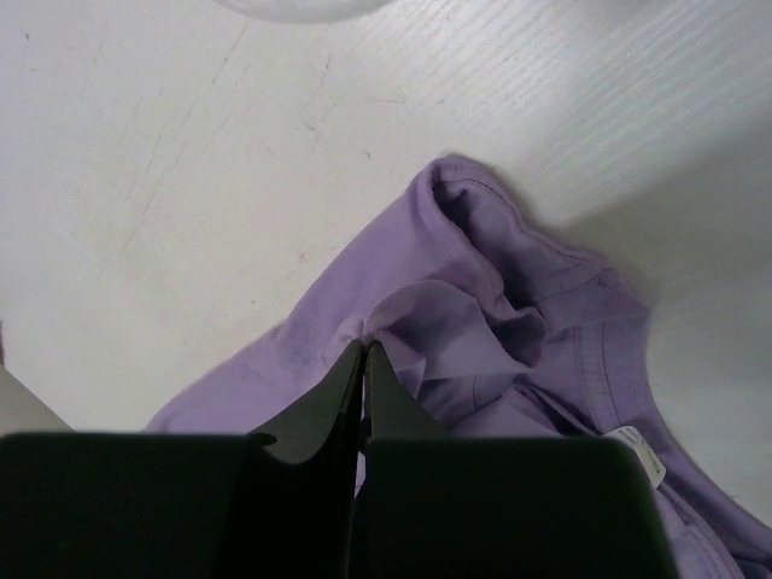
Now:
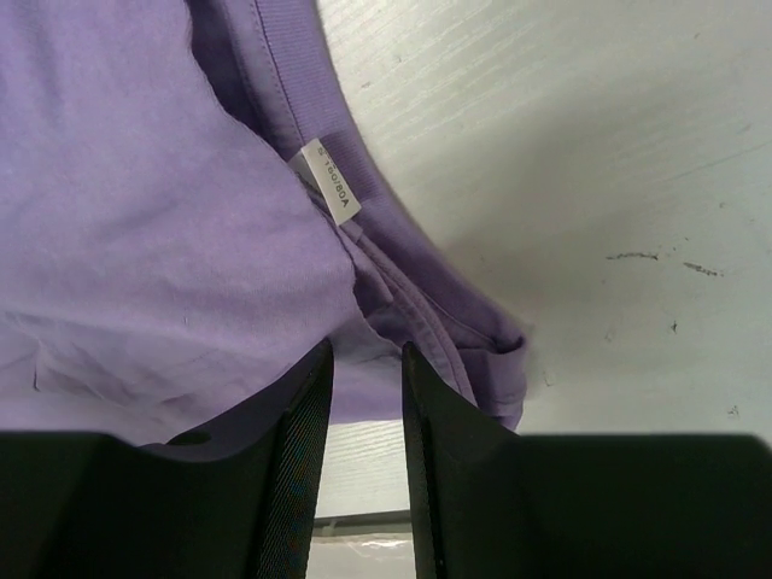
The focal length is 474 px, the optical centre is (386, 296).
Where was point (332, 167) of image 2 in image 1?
moved
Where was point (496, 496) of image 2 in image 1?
on the gripper
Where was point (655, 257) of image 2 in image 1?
out of view
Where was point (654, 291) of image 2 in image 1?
out of view
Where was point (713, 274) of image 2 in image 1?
out of view
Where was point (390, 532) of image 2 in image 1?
out of view
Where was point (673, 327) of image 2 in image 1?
out of view
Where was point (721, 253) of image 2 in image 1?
out of view
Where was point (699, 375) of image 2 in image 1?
out of view
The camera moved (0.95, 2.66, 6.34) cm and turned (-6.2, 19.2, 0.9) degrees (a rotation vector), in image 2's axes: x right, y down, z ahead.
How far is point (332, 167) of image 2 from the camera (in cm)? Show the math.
In image 1: it moved, so can't triangulate
Depth ≈ 13.6 cm
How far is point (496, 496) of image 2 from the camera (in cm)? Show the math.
In image 1: it moves with the camera, so can't triangulate
Depth ≈ 3.7 cm
